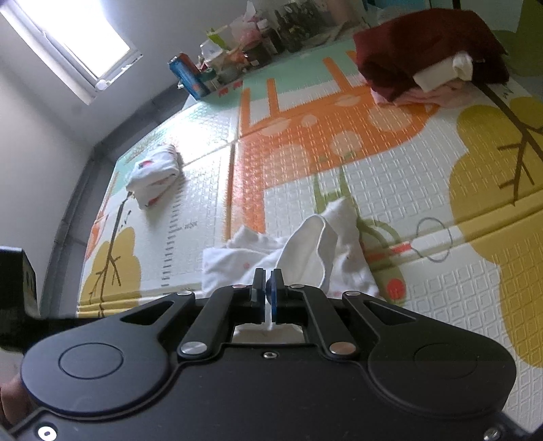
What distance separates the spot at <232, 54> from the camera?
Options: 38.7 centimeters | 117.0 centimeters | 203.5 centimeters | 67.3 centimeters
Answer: 67.3 centimeters
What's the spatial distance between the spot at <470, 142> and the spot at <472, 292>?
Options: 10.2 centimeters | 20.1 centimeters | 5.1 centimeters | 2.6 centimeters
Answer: 20.1 centimeters
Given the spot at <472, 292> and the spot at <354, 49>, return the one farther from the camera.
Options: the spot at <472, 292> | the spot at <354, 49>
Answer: the spot at <354, 49>
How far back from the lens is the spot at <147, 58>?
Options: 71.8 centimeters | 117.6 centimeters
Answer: 117.6 centimeters
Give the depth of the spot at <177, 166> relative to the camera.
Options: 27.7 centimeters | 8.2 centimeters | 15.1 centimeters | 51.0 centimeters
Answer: 51.0 centimeters
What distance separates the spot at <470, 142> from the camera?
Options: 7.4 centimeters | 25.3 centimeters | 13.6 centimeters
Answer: 25.3 centimeters
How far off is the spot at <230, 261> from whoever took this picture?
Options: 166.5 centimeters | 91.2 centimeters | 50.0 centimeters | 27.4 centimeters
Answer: 27.4 centimeters
